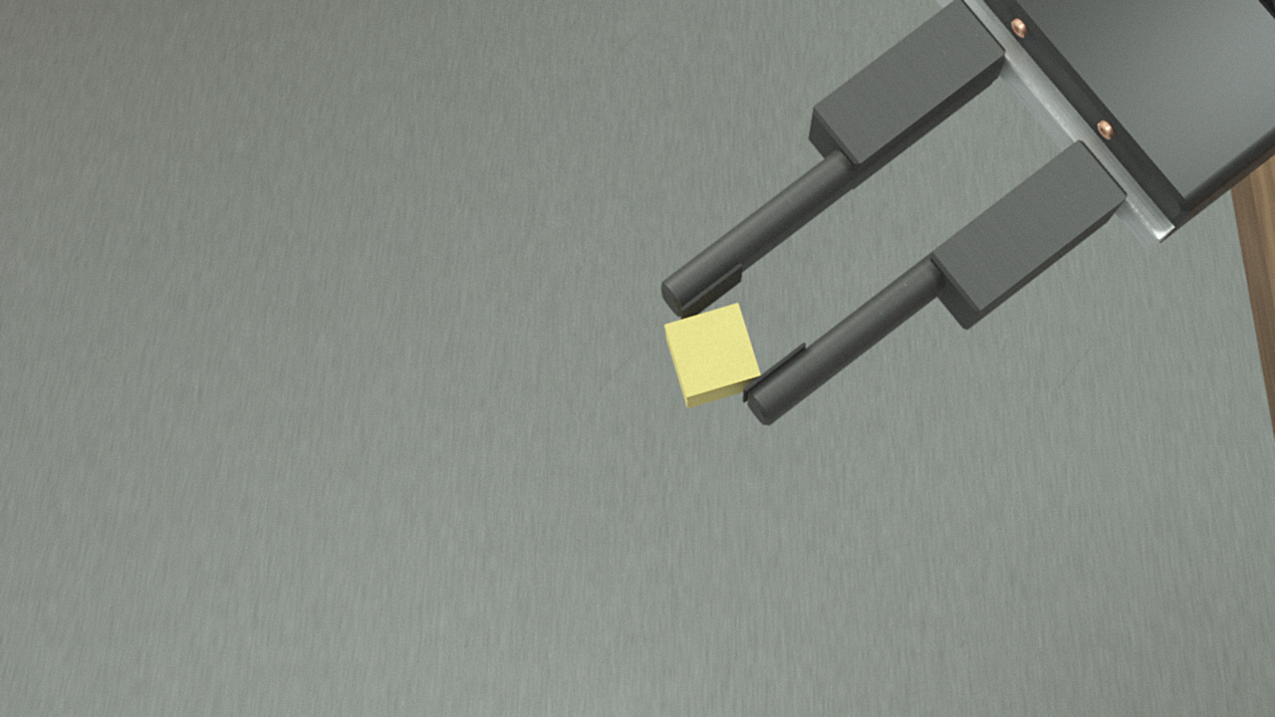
[request] I'd like the distance from the camera to the block near x=712, y=355. Answer in a sentence.
[reply] The camera is separated from the block near x=712, y=355 by 511 mm.
[request] Which is further into the scene, point x=662, y=306 or point x=1273, y=151? Answer in a sentence.
[reply] Depth comparison of point x=662, y=306 and point x=1273, y=151: the farther is point x=662, y=306.
[request] Tell me the distance from the viewpoint to point x=991, y=198. Answer in a sentence.
[reply] In camera coordinates, point x=991, y=198 has a depth of 1784 mm.
[request] Give the depth of point x=930, y=254 relative to the camera. Answer in a sentence.
[reply] The camera is separated from point x=930, y=254 by 516 mm.
[request] Can you tell me which is farther away, point x=311, y=298 or point x=836, y=346? Answer in a sentence.
[reply] Checking point x=311, y=298 against point x=836, y=346, the farther from the camera turns out to be point x=311, y=298.
[request] Please report the distance between the lens and point x=898, y=52. Answer in a sentence.
[reply] The distance from the camera to point x=898, y=52 is 520 mm.
[request] In the actual world, point x=662, y=306 is how far from the block near x=712, y=355? Answer in a sentence.
[reply] distance from point x=662, y=306 to the block near x=712, y=355 is roughly 1228 mm
